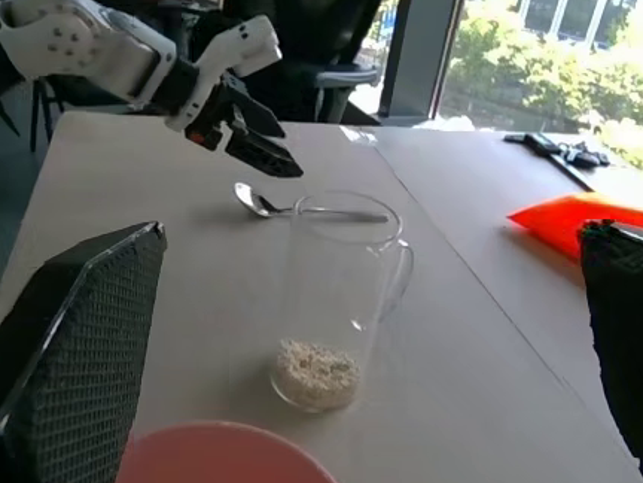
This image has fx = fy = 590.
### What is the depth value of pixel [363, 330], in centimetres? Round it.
Roughly 38 cm from the viewpoint.

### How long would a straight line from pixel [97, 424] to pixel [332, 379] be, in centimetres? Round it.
Looks like 32 cm.

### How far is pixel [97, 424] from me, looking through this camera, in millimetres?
Roughly 73 mm.

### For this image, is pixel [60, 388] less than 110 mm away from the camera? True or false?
true

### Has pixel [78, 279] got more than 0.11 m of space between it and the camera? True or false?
false

